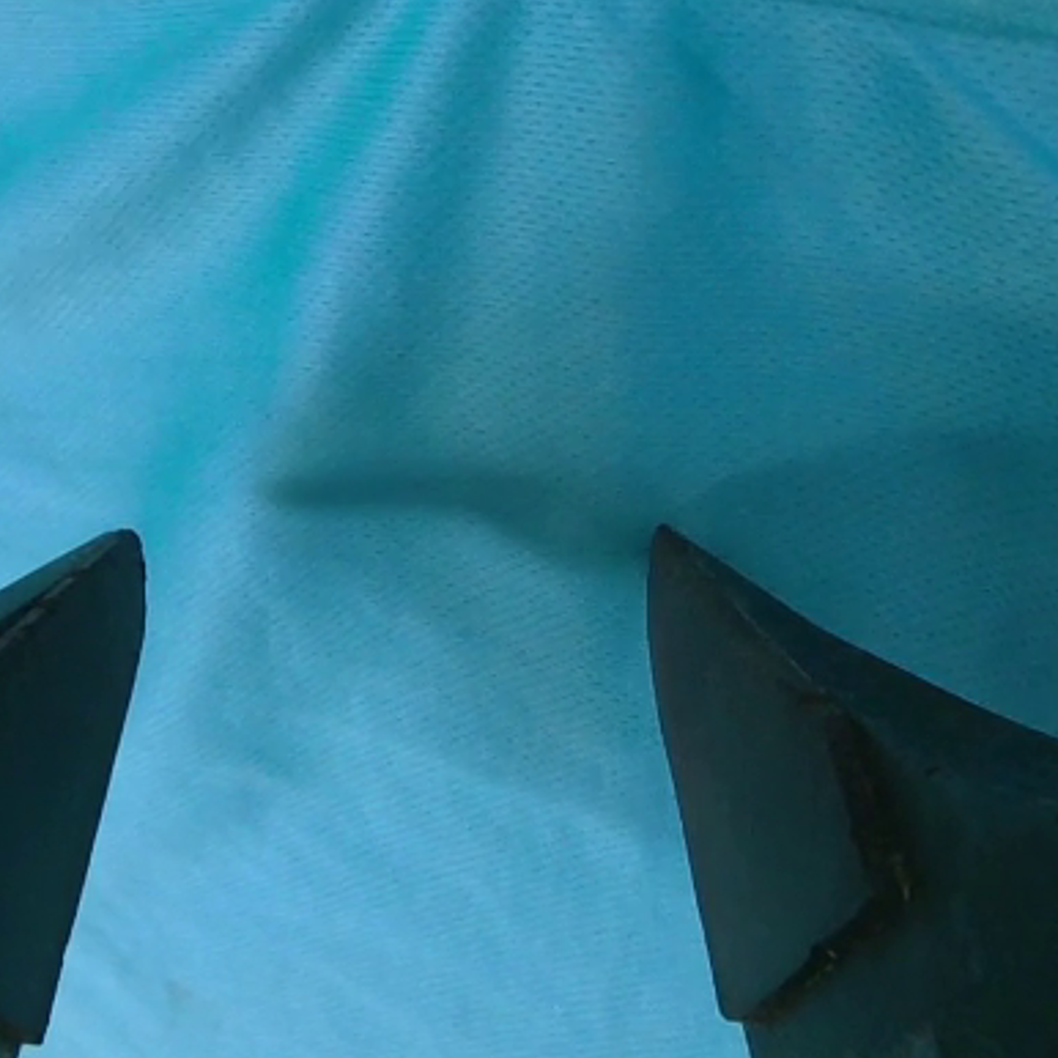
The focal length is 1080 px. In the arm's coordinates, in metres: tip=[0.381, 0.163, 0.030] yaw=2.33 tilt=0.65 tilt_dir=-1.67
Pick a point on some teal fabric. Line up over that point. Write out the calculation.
Teal fabric: pixel (382, 190)
Where the gripper would land: (445, 508)
Error right in the picture ≈ -0.009 m
Error up in the picture ≈ 0.047 m
Picture right, in the arm's axes = (cos(yaw), sin(yaw)) = (cos(2.33), sin(2.33)) = (-0.688, 0.725)
Picture up, in the arm's axes = (-sin(yaw), cos(yaw)) = (-0.725, -0.688)
Move = error right · picture right + error up · picture up = -0.009 · (-0.688, 0.725) + 0.047 · (-0.725, -0.688) = (-0.028, -0.039) m
Target = tip + move = (0.381, 0.163) + (-0.028, -0.039) = (0.353, 0.124) m
Distance to move = √((-0.028)² + (-0.039)²) = 0.048 m
Lined up to begin with (within 0.02 m)? 0.048 ≥ 0.02, so no
